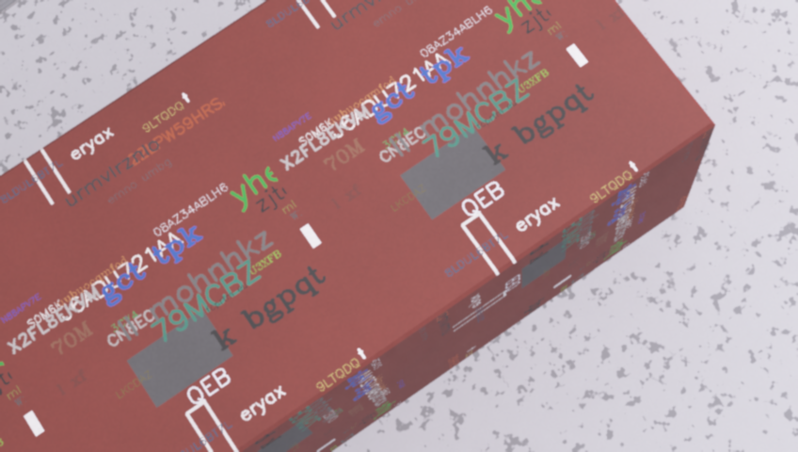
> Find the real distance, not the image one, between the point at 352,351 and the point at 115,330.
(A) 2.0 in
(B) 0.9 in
(A)
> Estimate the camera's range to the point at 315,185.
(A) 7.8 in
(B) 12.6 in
(B)
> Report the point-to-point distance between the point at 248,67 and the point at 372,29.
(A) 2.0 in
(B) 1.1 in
(B)
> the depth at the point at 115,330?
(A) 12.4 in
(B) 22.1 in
(A)
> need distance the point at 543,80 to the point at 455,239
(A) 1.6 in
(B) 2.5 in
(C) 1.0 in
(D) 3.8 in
(A)
